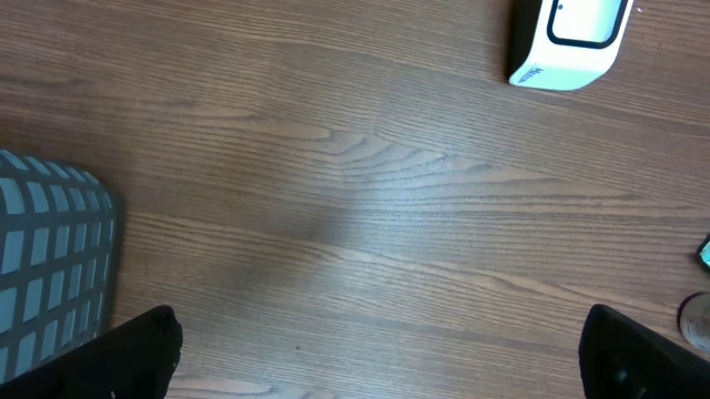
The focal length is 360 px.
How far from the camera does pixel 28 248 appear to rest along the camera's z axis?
0.726 feet

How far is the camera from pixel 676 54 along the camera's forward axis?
42.4 centimetres

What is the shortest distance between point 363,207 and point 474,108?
168 mm

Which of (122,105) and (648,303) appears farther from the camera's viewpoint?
(648,303)

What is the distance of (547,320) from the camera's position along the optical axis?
1.359 feet

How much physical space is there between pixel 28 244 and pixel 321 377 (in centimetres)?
29.0

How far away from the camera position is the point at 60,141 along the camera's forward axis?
366 millimetres

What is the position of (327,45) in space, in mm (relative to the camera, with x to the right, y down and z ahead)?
(-31, -167, 389)

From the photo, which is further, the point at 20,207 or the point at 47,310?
the point at 47,310

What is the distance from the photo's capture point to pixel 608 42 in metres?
0.346

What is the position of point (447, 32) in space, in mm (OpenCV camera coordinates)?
(102, -188, 400)

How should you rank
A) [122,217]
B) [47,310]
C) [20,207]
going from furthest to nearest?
1. [122,217]
2. [47,310]
3. [20,207]

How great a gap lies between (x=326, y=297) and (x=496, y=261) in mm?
195

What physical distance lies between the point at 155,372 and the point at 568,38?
41.1cm

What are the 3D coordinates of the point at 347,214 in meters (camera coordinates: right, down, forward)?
(-0.009, 0.015, 0.393)

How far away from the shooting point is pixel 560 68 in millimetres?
358

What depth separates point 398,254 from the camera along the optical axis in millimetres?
398

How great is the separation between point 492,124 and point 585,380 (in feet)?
1.160

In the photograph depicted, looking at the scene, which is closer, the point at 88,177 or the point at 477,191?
the point at 88,177

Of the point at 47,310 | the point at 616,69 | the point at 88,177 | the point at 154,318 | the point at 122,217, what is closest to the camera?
the point at 154,318

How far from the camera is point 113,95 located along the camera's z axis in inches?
14.56

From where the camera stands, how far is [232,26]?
0.380 meters

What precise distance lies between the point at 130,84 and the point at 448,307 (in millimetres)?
417
